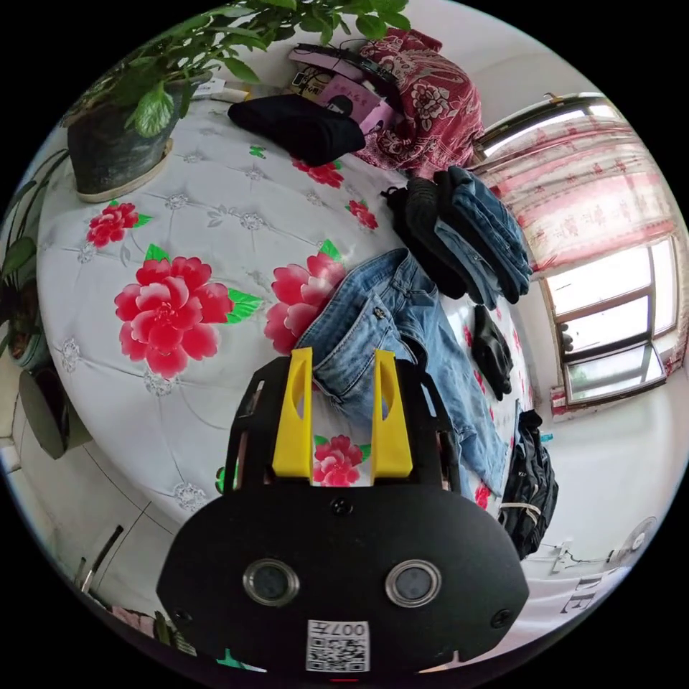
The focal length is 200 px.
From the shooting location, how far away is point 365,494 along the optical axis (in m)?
0.049

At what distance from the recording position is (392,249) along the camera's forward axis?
443mm

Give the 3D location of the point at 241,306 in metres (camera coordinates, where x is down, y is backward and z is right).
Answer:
(-0.052, -0.220, -0.126)

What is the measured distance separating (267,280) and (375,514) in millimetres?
269

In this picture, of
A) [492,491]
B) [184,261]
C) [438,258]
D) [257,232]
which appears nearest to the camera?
[184,261]

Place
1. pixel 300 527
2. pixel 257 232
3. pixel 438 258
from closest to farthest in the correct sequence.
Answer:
pixel 300 527 → pixel 257 232 → pixel 438 258

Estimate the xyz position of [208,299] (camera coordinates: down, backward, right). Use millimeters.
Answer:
(-58, -197, -159)

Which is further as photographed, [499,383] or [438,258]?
[499,383]

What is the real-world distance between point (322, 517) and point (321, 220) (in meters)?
0.400

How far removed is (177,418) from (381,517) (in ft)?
0.685

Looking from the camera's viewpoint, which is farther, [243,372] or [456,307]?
[456,307]

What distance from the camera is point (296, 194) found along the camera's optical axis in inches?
12.01

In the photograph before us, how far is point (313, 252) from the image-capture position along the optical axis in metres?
0.300

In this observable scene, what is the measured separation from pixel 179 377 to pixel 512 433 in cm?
143.7

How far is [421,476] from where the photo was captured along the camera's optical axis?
59 mm

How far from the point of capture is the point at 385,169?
59.8cm

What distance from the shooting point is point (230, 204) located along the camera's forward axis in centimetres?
22.8

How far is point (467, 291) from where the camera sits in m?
0.509

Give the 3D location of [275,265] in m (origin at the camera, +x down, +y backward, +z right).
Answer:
(-0.116, -0.256, -0.098)

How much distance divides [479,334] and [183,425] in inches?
31.65

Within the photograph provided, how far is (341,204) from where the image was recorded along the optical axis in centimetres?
37.2

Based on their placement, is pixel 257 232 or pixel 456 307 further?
pixel 456 307

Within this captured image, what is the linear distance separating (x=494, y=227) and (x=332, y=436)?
55.1 cm
